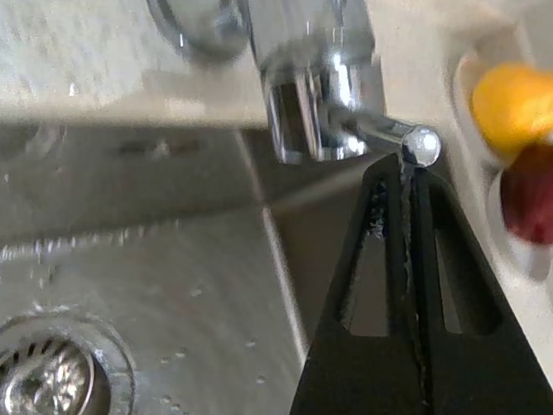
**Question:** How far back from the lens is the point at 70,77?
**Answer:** 21.3 centimeters

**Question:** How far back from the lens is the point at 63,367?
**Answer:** 41.8 centimeters

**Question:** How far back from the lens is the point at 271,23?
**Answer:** 20.9 centimeters

